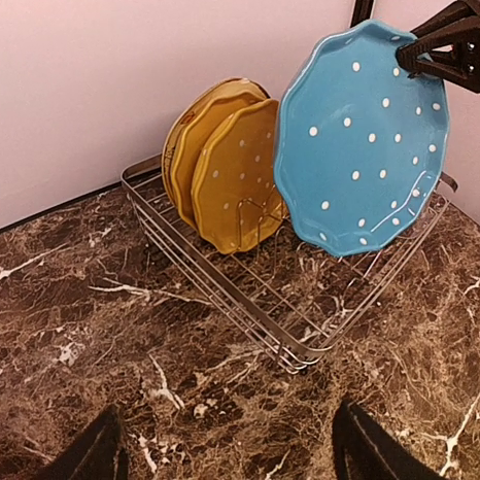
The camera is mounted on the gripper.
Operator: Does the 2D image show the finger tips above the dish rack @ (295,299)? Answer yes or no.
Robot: No.
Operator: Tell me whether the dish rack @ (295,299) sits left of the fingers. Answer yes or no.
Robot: No.
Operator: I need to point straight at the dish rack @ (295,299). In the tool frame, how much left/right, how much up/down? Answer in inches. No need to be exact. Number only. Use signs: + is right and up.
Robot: [3, -6]
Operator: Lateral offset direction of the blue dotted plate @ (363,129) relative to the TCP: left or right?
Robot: right
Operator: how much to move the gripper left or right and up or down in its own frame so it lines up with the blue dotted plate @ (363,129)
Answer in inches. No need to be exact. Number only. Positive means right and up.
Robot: [4, 2]
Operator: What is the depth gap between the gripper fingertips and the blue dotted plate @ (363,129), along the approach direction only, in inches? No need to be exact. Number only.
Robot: 8
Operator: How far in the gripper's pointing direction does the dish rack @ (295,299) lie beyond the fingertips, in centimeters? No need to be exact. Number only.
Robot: 30
